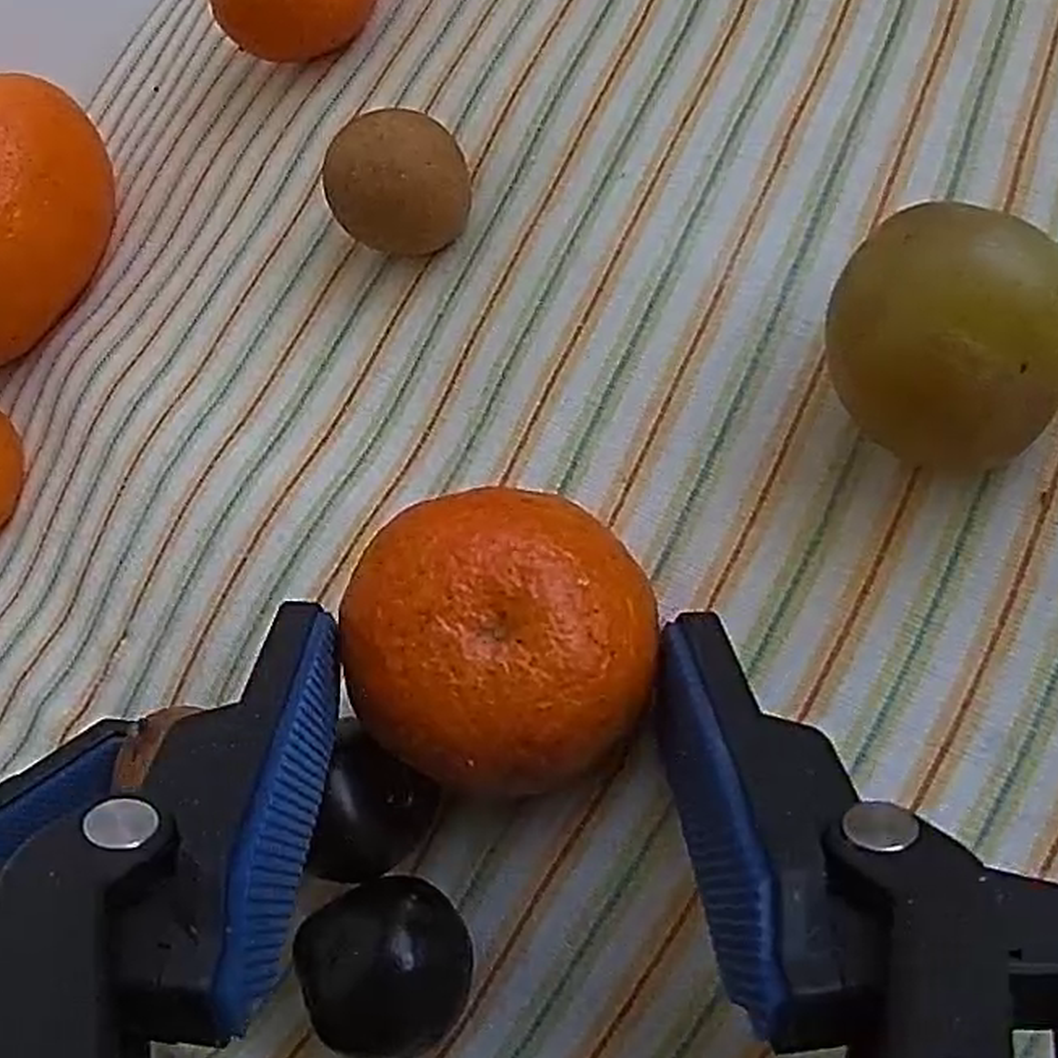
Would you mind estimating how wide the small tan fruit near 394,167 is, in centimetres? 2.4 cm
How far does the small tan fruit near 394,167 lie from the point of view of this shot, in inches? 6.2 in
